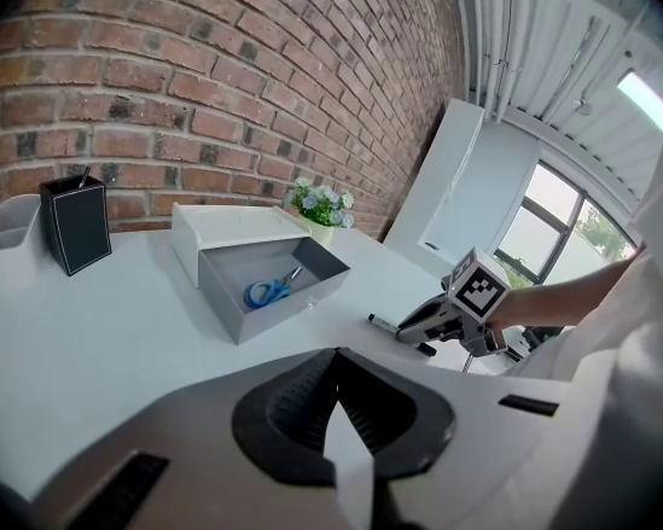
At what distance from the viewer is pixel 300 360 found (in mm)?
91

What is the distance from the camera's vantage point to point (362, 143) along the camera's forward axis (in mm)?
657

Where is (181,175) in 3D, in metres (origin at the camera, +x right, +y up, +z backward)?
(-0.309, 0.180, -0.287)

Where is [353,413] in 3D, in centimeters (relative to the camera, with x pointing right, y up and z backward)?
(1.3, -8.8, -9.1)

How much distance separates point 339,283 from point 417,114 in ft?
3.790

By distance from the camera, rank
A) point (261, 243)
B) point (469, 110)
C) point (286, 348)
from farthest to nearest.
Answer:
point (469, 110) > point (261, 243) > point (286, 348)

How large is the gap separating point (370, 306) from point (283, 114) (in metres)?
0.507

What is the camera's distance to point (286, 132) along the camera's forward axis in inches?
16.01

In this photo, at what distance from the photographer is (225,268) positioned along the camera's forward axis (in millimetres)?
279

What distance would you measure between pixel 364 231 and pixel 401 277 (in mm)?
651

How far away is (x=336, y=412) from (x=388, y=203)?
1.298m

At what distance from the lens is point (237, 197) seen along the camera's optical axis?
0.419 m

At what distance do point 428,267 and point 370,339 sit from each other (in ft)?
3.960

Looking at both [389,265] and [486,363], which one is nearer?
[486,363]

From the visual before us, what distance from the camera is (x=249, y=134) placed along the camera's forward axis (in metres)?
0.342

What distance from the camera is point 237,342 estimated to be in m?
0.193

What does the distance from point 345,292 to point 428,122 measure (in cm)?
139.6

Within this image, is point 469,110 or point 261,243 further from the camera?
point 469,110

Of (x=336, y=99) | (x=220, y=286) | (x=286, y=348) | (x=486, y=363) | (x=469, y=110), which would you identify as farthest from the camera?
(x=469, y=110)

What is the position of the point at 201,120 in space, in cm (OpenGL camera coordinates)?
(-25.6, 28.0, -24.8)

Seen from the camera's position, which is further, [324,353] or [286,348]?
[286,348]

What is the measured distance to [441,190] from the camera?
1.132m

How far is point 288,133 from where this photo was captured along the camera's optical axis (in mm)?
411
